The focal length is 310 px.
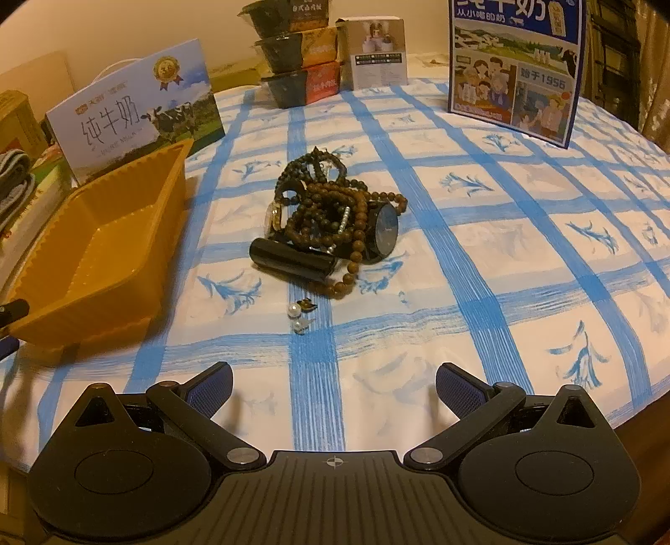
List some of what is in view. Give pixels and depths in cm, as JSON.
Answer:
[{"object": "tray", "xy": [105, 247], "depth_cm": 30.6}, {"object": "dark-faced watch", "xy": [385, 231], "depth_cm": 23.2}, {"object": "milk carton", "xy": [138, 122], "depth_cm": 35.8}, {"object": "black cylinder", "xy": [293, 260], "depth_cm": 22.0}, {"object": "small box", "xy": [377, 55], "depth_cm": 55.0}]

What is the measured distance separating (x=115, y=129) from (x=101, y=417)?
1.502 feet

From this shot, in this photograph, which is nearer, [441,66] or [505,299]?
[505,299]

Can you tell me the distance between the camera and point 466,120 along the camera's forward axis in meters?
0.439

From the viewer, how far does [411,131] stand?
0.409 m

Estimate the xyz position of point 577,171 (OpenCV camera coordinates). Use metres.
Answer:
(0.341, -0.166, 0.315)

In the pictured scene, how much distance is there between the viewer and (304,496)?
0.046 m

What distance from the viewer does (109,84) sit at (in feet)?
0.940

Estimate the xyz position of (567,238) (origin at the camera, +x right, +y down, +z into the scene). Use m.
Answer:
(0.218, -0.048, 0.230)

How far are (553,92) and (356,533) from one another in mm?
558

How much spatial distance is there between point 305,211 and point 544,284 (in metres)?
0.201

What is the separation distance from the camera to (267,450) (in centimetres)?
15.1

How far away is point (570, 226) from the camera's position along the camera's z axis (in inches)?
9.50

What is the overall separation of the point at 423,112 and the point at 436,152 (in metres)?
0.177

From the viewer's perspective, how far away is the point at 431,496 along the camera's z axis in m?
0.045

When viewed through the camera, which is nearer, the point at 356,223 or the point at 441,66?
the point at 356,223

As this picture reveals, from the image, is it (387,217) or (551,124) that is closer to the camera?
(387,217)

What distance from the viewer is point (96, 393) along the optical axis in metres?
0.067
